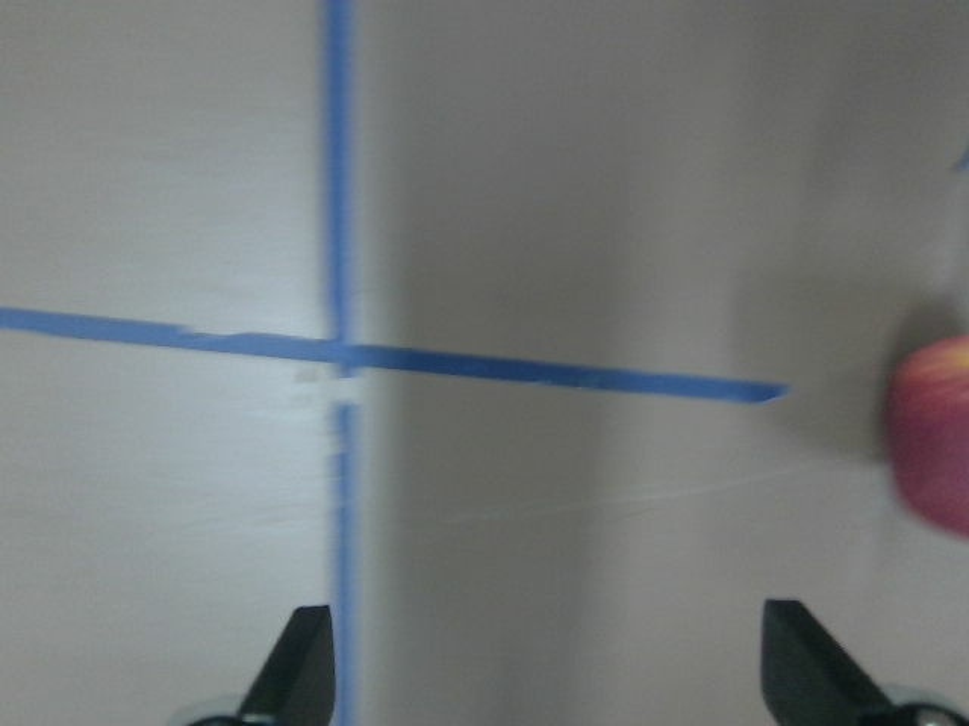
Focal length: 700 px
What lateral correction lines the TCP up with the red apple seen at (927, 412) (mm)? 167 mm right or so.
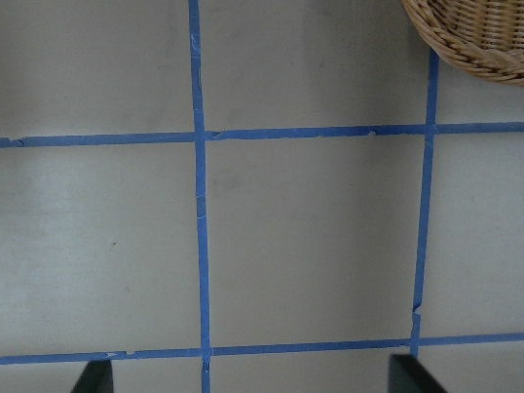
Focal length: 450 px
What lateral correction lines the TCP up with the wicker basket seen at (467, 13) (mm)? 228 mm right or so.
